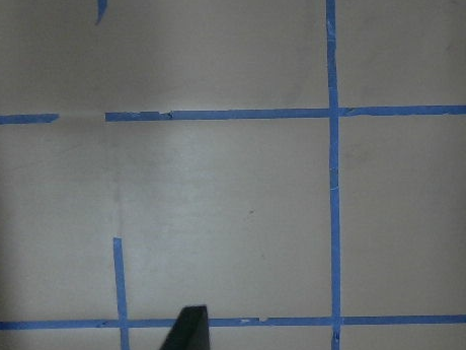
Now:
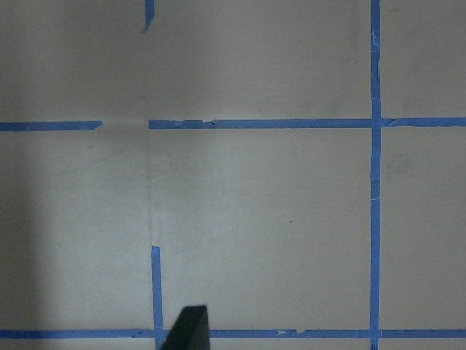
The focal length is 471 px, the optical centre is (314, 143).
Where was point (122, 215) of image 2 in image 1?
[82, 208]
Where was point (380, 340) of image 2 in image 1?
[342, 327]
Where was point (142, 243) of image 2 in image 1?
[103, 235]
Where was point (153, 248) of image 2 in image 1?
[114, 239]
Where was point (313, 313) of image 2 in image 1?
[275, 302]
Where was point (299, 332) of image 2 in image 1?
[262, 320]
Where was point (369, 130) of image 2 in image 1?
[326, 120]
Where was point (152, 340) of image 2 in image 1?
[118, 330]
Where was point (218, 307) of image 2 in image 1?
[181, 297]
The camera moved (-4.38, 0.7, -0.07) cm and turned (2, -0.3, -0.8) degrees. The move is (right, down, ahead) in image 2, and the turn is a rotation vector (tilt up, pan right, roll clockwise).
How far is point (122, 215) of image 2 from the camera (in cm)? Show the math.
Same point in image 1: (82, 208)
Lens distortion: small
With the camera's turn undone = (82, 208) rotated by (-2, 0.3, 0.8) degrees = (83, 221)
Shift in x = 83 - 122 = -39 px
Pixels from centre = 83 - 314 = -231 px
Depth = (focal length * move right - pixels from centre * move ahead) / shift = (471 * (-4.38) - (-231) * (-0.07)) / (-39) = (-2062.98 - 16.17) / (-39) = -2079.15 / (-39) = 53.3 cm
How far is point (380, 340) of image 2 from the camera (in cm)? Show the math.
Same point in image 1: (342, 327)
Lens distortion: small
With the camera's turn undone = (342, 327) rotated by (-2, 0.3, 0.8) degrees = (342, 347)
Shift in x = 342 - 380 = -38 px
Pixels from centre = 342 - 314 = 28 px
Depth = (focal length * move right - pixels from centre * move ahead) / shift = (471 * (-4.38) - 28 * (-0.07)) / (-38) = (-2062.98 - (-1.96)) / (-38) = -2061.02 / (-38) = 54.2 cm
